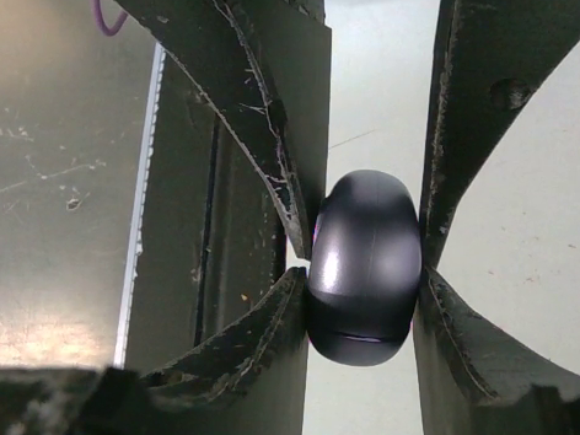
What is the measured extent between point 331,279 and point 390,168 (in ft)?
1.025

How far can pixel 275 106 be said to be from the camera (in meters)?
0.105

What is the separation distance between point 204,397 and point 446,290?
0.073 meters

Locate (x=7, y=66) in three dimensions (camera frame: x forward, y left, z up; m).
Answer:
(0.570, 0.278, 0.151)

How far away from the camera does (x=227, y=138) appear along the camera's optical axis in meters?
0.471

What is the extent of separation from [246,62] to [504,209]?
34.1 cm

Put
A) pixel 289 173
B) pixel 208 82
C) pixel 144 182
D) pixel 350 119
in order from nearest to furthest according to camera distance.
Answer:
pixel 208 82, pixel 289 173, pixel 350 119, pixel 144 182

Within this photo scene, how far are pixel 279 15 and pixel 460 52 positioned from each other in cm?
4.0

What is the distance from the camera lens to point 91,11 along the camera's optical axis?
1.846ft

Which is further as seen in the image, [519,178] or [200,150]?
[200,150]

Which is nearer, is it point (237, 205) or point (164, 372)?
point (164, 372)

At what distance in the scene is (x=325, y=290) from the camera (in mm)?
123

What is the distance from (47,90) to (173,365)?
52.8 cm

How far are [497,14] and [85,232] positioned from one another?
1.519 ft

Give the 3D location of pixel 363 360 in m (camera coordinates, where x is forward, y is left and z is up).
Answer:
(0.126, -0.018, -0.035)

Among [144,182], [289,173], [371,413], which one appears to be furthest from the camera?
[144,182]

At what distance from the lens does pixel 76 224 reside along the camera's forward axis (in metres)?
0.488

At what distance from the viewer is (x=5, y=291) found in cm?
48.8

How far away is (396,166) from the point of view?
42.1 cm

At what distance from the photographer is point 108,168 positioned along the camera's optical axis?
496mm

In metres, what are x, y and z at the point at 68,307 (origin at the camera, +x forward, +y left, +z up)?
(0.465, 0.180, -0.075)

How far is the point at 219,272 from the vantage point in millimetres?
436

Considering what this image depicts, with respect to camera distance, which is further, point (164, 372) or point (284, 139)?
point (284, 139)
